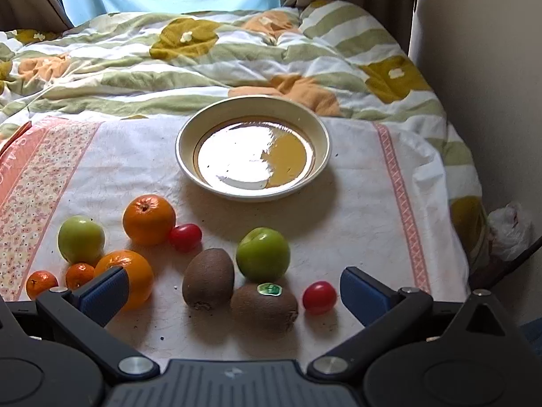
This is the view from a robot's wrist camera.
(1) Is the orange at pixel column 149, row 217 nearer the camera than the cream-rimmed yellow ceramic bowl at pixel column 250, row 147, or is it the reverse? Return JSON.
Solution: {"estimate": "orange"}
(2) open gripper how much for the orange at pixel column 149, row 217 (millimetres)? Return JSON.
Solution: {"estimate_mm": 54}
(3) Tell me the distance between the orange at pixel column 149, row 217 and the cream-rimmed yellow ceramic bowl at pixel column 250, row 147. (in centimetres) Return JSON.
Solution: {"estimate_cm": 17.9}
